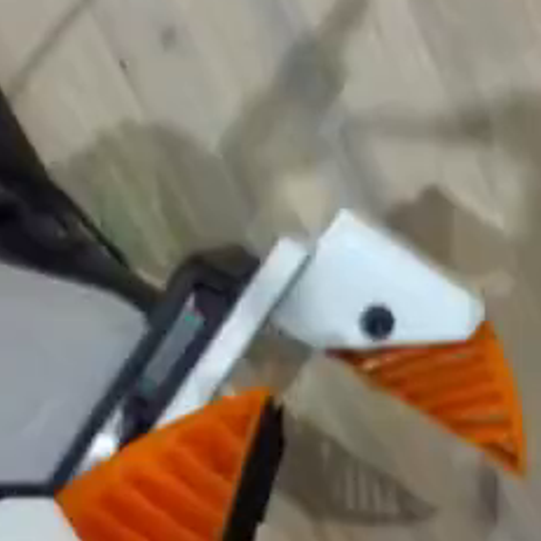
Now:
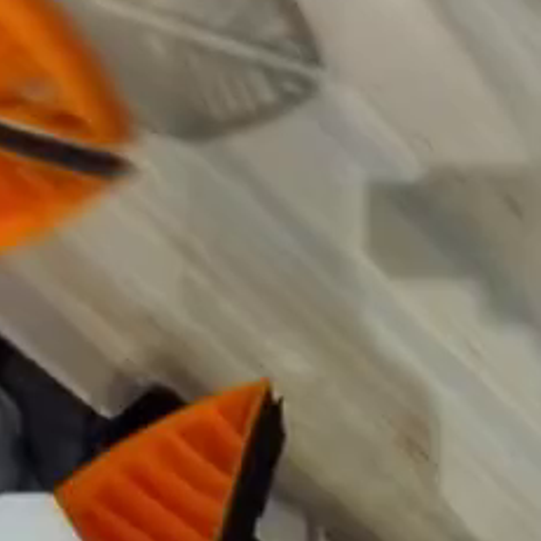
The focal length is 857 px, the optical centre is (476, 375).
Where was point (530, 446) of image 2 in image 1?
out of view
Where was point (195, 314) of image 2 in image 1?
out of view
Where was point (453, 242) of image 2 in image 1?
out of view
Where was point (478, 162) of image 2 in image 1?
out of view
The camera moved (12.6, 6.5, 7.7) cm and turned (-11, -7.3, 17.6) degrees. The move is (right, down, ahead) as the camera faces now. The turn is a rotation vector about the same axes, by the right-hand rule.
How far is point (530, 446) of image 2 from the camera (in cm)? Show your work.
Same point in image 1: out of view, so can't triangulate
Depth ≈ 43.9 cm
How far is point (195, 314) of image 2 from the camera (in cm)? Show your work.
Same point in image 1: out of view, so can't triangulate
Depth ≈ 41.8 cm
